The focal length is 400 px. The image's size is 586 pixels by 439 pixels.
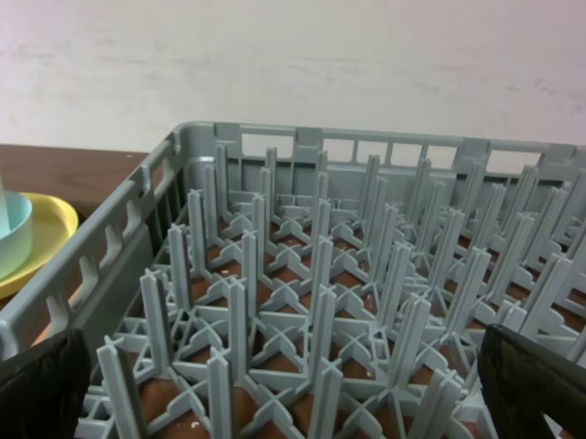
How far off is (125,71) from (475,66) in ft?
1.59

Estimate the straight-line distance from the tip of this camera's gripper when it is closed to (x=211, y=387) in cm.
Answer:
12.9

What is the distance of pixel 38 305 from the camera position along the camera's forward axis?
201mm

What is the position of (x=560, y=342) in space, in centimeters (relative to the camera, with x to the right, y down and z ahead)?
(20.5, 9.4, 31.0)

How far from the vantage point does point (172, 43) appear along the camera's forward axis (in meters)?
0.53

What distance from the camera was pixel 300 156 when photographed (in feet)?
1.47

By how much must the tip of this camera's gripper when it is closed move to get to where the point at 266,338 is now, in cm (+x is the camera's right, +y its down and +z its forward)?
(-1.6, 5.5, 20.4)

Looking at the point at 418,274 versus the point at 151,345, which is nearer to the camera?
the point at 151,345

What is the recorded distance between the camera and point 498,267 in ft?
1.15

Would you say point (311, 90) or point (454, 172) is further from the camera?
point (311, 90)

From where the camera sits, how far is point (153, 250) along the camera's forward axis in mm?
365

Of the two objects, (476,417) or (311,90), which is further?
(311,90)

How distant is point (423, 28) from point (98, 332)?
0.51m

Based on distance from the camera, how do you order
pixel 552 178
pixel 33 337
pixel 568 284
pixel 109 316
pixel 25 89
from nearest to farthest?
pixel 33 337
pixel 109 316
pixel 568 284
pixel 552 178
pixel 25 89

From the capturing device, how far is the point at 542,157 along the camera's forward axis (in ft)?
1.44

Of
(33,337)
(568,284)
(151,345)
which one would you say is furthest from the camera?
(568,284)

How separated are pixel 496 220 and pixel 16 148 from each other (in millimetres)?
690

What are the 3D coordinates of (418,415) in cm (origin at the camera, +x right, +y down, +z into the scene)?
(7.0, 11.0, 22.5)

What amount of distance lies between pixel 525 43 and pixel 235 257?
0.47m

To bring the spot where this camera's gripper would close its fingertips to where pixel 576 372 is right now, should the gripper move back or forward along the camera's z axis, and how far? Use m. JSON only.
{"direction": "back", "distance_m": 0.022}

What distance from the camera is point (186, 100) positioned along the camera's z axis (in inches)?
22.52

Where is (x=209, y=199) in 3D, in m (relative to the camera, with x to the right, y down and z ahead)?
(-0.085, -0.020, 0.397)

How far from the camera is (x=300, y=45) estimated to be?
1.747 feet

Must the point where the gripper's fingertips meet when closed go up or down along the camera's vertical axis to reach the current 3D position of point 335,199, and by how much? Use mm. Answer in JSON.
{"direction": "up", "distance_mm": 58}

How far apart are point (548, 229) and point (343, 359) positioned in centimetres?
25.2

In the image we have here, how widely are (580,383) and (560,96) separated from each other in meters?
0.61

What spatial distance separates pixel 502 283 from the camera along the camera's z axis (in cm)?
35.4
